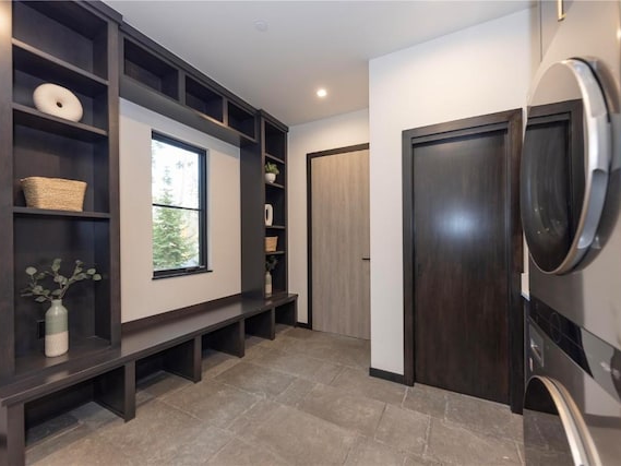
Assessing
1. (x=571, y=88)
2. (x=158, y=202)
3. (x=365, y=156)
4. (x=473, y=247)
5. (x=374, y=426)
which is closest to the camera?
(x=571, y=88)

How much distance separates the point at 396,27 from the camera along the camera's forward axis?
6.47ft

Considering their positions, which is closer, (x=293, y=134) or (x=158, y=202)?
(x=158, y=202)

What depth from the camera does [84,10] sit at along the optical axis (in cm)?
165

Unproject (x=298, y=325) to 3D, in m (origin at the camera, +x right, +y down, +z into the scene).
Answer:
(-0.15, 1.18, 3.59)

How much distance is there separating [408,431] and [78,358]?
1960 mm

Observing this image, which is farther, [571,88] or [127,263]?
[127,263]

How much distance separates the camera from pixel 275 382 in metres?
2.21

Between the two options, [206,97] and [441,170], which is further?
[206,97]

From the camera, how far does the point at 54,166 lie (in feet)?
5.77

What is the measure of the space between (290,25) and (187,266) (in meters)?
2.25

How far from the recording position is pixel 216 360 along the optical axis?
260 centimetres

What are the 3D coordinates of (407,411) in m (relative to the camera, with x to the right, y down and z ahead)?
(0.63, 1.16, 1.85)

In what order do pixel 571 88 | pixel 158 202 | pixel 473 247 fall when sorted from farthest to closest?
pixel 158 202 > pixel 473 247 > pixel 571 88

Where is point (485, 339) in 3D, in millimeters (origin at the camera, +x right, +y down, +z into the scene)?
(1217, 746, 2000)

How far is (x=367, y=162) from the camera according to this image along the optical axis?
10.5 feet

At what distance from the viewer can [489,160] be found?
6.55ft

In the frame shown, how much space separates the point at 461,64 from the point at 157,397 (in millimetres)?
3190

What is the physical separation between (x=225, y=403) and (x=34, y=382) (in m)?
1.05

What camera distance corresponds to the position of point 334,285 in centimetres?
339

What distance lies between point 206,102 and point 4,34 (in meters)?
1.58

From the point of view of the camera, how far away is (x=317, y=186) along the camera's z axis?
348cm

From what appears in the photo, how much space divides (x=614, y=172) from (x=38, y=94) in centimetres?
242
